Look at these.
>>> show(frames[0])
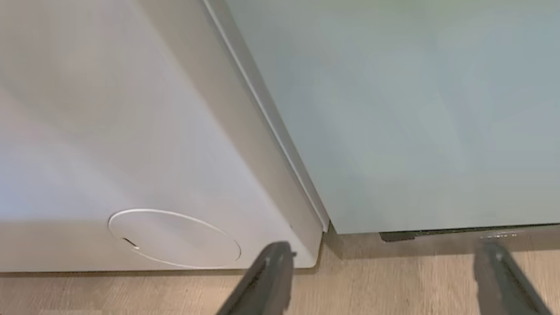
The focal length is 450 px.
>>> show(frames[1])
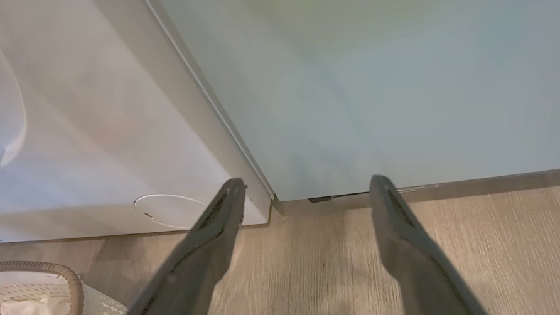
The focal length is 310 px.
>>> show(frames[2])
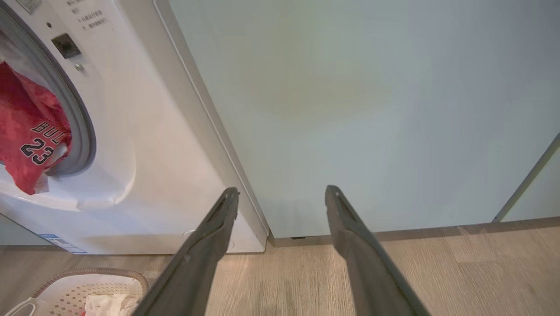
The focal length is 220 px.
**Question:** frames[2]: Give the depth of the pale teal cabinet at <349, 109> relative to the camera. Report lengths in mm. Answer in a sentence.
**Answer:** The distance between the lens and the pale teal cabinet at <349, 109> is 236 mm.

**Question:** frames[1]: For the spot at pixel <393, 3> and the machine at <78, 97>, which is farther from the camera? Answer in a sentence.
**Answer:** Comparing how far the spot at pixel <393, 3> and the machine at <78, 97> are from the camera, the farther is the machine at <78, 97>.

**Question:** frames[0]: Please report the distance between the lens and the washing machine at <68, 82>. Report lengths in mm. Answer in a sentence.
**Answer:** Measured from the camera, the washing machine at <68, 82> is 271 mm away.

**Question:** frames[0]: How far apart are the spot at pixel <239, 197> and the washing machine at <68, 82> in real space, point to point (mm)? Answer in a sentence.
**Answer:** From the spot at pixel <239, 197> to the washing machine at <68, 82> it is 129 mm.

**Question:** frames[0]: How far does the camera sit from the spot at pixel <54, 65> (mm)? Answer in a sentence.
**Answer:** Along the camera's viewing axis, the spot at pixel <54, 65> is 262 mm out.

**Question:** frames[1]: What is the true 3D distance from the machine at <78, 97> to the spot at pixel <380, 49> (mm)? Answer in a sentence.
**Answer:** As the crow flies, the machine at <78, 97> to the spot at pixel <380, 49> is 242 mm.

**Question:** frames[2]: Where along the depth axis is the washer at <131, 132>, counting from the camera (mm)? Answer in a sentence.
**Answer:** The camera depth at the washer at <131, 132> is 271 mm.

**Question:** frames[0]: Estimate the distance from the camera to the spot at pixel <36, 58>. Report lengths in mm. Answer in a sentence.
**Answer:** The spot at pixel <36, 58> appears at a camera distance of 261 mm.

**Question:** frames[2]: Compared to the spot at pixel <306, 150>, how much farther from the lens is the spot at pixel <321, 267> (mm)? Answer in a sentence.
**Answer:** Relative to the camera, the spot at pixel <321, 267> is deeper than the spot at pixel <306, 150> by 191 mm.

